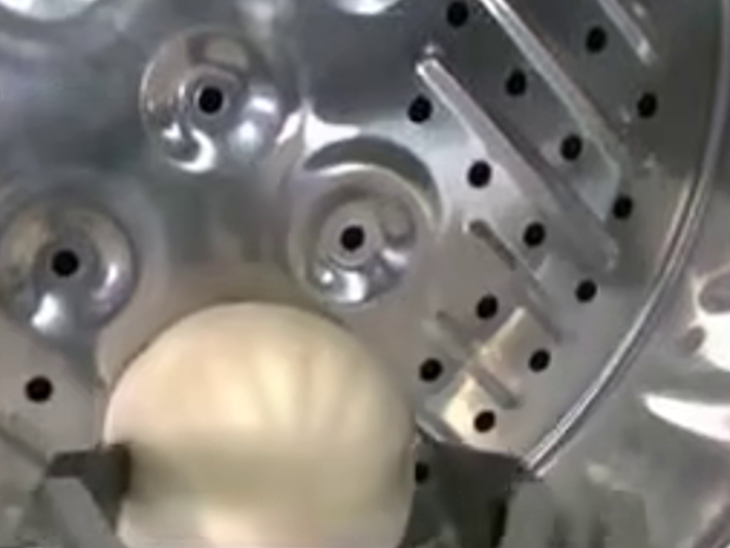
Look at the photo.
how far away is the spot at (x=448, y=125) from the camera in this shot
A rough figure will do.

9 inches

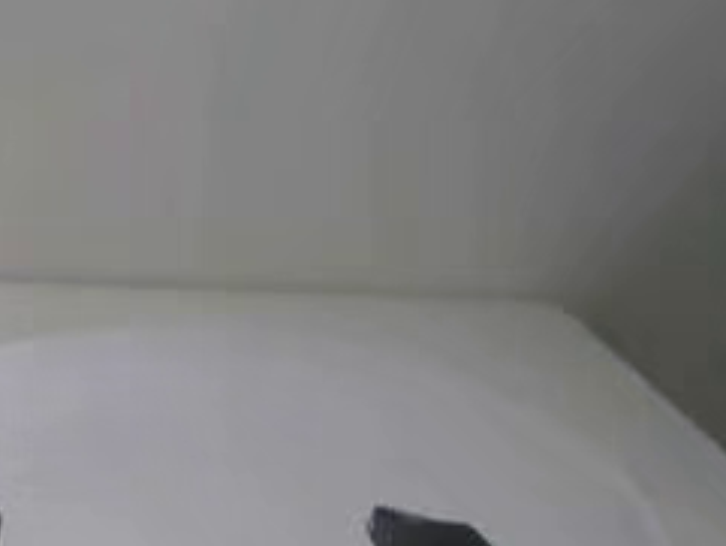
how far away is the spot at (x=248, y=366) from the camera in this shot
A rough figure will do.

19 inches

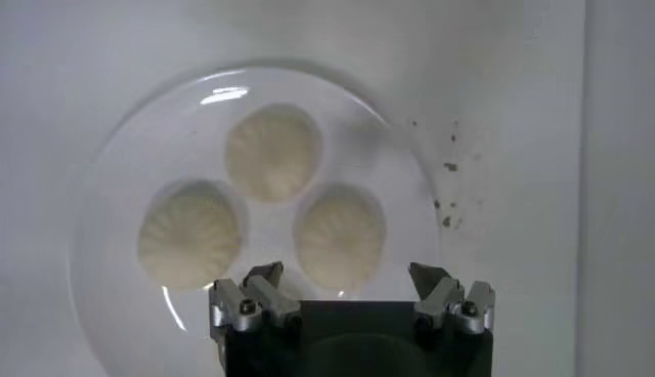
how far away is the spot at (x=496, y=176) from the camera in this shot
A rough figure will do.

14 inches

